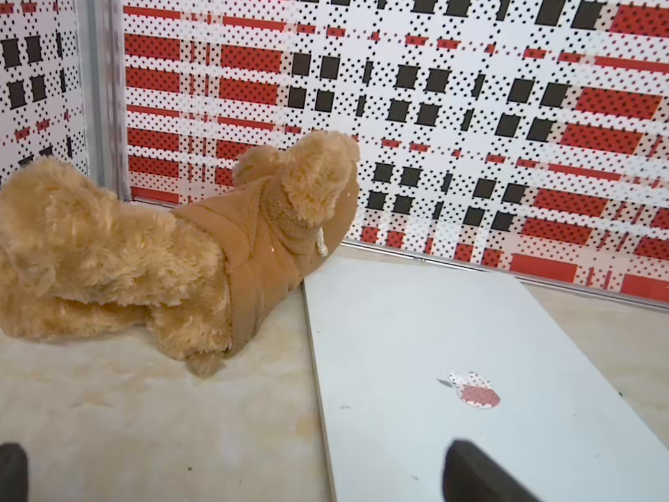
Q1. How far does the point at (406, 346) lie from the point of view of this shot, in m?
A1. Around 0.342 m.

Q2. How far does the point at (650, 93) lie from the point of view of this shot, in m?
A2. Around 0.481 m.

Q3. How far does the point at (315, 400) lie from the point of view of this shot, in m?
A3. Around 0.298 m.

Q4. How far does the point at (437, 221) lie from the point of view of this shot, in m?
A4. Around 0.545 m.

